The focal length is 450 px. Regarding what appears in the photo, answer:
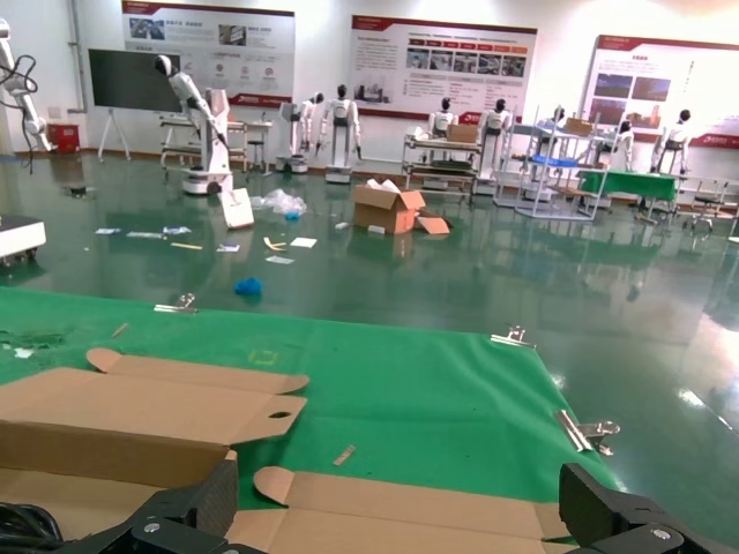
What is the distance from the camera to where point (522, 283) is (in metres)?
3.45

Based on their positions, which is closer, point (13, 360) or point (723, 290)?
point (13, 360)

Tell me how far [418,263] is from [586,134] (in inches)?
119.29

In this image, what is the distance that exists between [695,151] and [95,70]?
8022mm

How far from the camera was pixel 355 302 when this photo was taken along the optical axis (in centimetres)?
286.9

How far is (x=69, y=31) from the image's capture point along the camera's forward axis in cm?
595.6

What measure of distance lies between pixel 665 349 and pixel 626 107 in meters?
4.47

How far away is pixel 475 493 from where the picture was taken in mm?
450

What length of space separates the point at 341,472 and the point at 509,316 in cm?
258.3

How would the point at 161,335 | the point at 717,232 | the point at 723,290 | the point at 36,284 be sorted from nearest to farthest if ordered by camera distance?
the point at 161,335 < the point at 36,284 < the point at 723,290 < the point at 717,232

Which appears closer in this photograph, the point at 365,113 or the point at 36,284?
the point at 36,284

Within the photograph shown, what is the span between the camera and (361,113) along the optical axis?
6196 millimetres

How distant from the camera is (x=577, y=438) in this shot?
0.54 metres

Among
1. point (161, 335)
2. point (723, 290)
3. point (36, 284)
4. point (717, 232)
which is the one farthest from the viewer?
point (717, 232)

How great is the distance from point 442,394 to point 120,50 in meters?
7.19

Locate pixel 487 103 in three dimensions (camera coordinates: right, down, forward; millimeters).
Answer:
(1543, -2358, 6004)

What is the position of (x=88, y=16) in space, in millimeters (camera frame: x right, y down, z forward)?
(-3753, -3488, 5917)

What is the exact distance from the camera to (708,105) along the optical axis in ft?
18.40

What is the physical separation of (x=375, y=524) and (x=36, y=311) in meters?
0.67

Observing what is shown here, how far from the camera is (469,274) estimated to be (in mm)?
3558

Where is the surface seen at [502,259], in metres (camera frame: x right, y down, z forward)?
(1.135, -0.182, 3.927)

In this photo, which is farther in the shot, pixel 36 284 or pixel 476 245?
pixel 476 245

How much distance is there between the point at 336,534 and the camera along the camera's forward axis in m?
0.38
